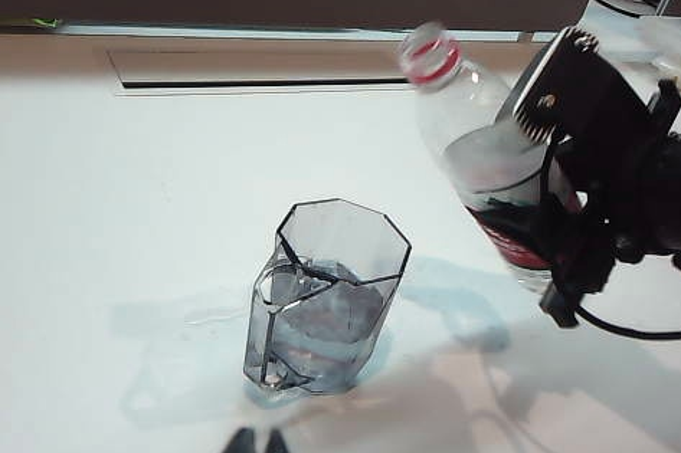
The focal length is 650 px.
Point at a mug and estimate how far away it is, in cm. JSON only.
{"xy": [326, 299], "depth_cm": 35.4}
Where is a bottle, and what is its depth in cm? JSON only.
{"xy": [468, 127], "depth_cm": 36.1}
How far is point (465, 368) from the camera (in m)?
0.456
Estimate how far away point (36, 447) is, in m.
0.347
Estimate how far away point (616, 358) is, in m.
0.497
